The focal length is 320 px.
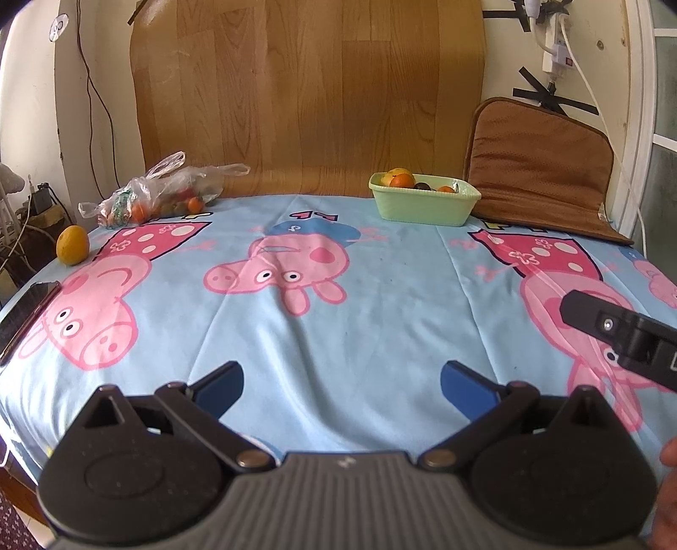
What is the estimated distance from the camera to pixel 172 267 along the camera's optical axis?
347mm

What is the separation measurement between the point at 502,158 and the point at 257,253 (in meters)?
0.509

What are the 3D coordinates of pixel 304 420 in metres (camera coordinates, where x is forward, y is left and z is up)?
(0.188, 0.027, -0.082)

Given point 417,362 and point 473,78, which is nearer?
point 417,362

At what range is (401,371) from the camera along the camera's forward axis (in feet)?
0.728

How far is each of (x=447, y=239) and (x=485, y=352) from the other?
0.212m

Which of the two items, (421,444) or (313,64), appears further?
(313,64)

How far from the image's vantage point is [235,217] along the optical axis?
1.622ft

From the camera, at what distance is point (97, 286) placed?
12.26 inches

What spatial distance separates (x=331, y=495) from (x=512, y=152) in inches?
26.37

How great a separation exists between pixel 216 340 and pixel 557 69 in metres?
0.727

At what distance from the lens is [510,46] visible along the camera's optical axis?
0.420m

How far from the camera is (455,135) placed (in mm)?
549

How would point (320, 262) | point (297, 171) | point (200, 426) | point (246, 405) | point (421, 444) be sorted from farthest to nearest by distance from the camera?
1. point (297, 171)
2. point (320, 262)
3. point (246, 405)
4. point (421, 444)
5. point (200, 426)

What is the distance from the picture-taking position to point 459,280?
32.1 cm

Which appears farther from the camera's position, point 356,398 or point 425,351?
point 425,351

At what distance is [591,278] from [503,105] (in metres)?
0.387

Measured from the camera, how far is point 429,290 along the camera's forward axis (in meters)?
0.304

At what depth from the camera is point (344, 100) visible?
1.712 ft

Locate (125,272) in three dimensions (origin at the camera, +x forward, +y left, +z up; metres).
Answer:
(0.337, 0.289, 0.025)

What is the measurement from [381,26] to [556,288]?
53.0 centimetres

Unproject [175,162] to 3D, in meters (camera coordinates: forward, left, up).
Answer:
(0.514, 0.335, 0.253)

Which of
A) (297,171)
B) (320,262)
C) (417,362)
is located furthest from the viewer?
(297,171)
